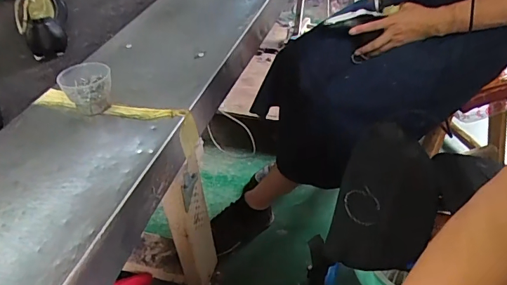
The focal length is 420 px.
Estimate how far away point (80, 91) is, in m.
0.533
